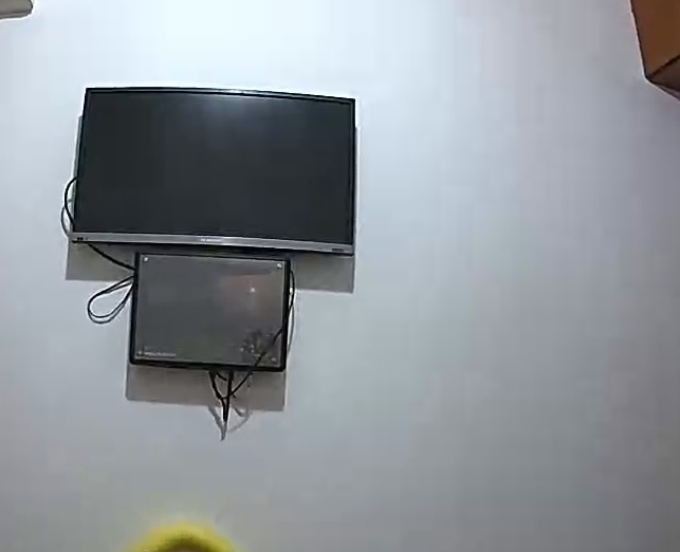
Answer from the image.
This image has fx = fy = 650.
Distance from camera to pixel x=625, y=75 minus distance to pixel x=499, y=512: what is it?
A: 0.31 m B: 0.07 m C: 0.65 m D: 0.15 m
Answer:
A: 0.31 m
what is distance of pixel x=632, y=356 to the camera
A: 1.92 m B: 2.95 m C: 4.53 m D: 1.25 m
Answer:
A: 1.92 m
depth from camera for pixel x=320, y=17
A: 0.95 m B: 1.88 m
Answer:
B: 1.88 m
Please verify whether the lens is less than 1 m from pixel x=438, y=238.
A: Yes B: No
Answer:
B: No
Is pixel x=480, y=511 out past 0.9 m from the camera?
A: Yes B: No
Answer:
A: Yes
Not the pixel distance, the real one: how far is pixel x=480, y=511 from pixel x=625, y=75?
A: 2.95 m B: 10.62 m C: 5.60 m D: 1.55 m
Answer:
D: 1.55 m
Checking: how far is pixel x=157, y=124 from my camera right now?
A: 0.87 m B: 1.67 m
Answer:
B: 1.67 m
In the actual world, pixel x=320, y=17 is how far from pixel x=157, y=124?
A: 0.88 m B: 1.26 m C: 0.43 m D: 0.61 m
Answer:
D: 0.61 m
